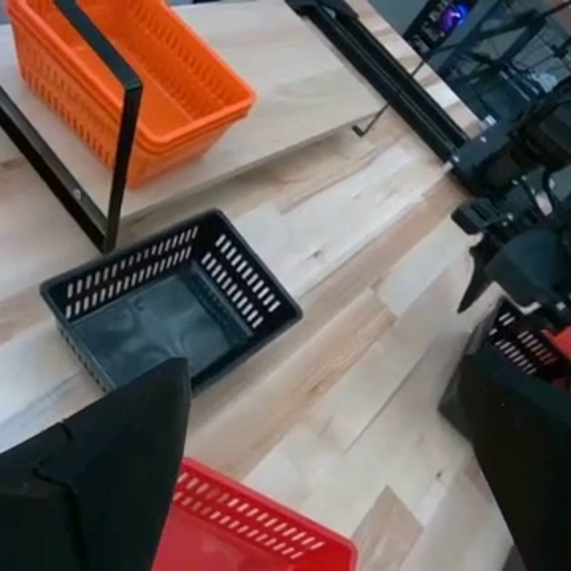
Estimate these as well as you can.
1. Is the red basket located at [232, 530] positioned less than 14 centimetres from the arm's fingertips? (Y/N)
N
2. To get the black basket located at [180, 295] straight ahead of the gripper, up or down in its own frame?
down
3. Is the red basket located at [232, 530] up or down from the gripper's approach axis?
down
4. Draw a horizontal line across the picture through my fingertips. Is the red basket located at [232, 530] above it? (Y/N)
N
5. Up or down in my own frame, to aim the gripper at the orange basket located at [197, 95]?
up
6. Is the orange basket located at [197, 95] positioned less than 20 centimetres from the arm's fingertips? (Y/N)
N
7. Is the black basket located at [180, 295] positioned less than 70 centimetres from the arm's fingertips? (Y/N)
Y
